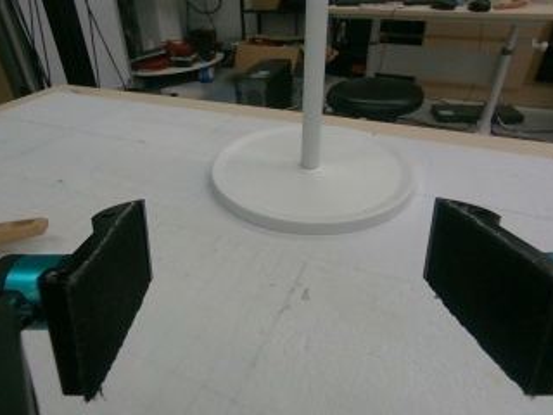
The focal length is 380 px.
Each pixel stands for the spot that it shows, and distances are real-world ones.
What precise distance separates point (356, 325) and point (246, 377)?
0.256ft

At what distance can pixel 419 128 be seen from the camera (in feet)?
1.654

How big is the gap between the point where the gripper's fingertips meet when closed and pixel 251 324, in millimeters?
149

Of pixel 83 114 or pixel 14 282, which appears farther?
pixel 83 114

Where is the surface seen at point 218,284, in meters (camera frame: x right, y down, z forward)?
(-0.043, 0.056, 0.273)

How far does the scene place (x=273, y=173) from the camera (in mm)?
385

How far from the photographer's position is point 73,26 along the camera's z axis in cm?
134.2

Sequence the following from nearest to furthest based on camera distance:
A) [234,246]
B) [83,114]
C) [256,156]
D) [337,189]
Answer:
[234,246] < [337,189] < [256,156] < [83,114]

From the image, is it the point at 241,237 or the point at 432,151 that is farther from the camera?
the point at 432,151

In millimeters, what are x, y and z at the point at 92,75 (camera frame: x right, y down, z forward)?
(-751, -540, 1474)

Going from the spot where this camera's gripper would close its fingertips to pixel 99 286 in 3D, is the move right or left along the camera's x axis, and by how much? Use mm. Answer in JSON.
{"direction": "left", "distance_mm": 35}

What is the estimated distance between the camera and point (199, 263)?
11.42 inches

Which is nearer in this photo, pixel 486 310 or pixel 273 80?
pixel 486 310

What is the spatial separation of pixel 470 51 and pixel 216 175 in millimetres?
1831

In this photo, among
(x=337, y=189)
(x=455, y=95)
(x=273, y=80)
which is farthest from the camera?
(x=455, y=95)

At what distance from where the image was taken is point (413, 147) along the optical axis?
455 mm

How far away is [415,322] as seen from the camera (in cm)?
24.6

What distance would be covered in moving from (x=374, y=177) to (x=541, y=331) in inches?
12.47

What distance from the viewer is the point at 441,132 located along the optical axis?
493 mm

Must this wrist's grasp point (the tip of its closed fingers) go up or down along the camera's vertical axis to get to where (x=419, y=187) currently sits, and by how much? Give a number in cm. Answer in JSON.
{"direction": "up", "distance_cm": 2.6}

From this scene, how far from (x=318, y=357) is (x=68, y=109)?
1.907 ft

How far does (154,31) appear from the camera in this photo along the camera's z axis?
10.083 ft

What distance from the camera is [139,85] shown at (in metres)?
2.878

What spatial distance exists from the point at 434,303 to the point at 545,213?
164 millimetres

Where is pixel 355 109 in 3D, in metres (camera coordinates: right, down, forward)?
(0.248, -0.312, 1.218)

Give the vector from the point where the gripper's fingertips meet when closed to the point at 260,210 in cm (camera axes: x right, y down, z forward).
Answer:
(-1.5, -0.4, 21.7)

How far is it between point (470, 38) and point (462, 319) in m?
2.289
